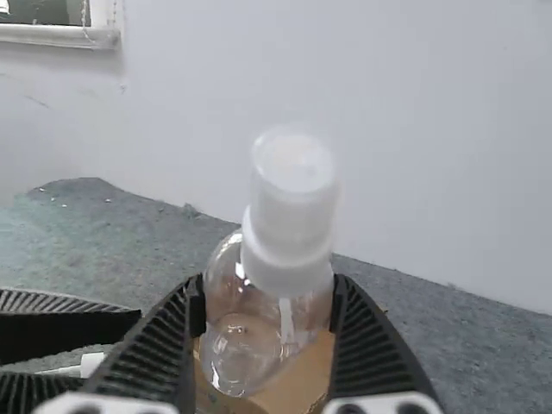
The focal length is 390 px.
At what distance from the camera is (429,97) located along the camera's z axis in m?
0.442

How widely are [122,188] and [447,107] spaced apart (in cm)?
56.6

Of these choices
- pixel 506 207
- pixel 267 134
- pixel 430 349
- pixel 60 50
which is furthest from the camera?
pixel 60 50

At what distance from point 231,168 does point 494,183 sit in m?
0.353

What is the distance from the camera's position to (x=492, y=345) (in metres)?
0.389

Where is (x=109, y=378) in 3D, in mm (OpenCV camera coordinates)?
(-36, 35, 80)

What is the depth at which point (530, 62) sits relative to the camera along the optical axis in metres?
0.392

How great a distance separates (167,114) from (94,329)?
50.6 centimetres

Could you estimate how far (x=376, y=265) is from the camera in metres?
0.525

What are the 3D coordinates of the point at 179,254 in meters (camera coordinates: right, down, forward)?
(-0.140, 0.063, 0.520)

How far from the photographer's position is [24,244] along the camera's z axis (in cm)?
52.2

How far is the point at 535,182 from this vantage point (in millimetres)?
424

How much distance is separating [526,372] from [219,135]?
47.0cm

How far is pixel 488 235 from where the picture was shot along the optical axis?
1.510 feet

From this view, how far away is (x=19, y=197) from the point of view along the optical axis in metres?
0.662

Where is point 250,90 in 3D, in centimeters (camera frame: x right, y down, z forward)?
(-4.7, -16.2, 53.8)

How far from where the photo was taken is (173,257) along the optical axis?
20.13 inches

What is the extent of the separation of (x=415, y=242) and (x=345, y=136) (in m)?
0.162

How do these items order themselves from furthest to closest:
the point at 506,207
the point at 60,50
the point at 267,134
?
the point at 60,50, the point at 267,134, the point at 506,207

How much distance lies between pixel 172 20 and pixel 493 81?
43.6 cm

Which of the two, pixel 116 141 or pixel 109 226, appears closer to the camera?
pixel 109 226

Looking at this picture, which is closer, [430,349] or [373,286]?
[430,349]

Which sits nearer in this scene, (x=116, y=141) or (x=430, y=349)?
(x=430, y=349)
